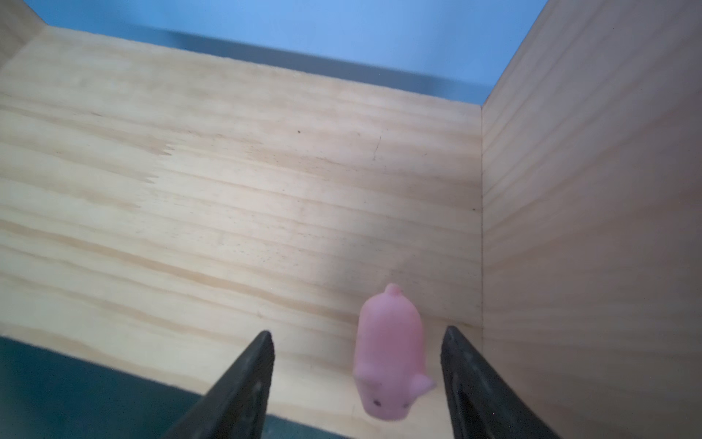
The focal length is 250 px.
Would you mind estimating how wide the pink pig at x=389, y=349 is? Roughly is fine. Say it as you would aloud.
three centimetres
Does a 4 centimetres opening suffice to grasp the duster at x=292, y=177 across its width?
not in this picture
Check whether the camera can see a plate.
no
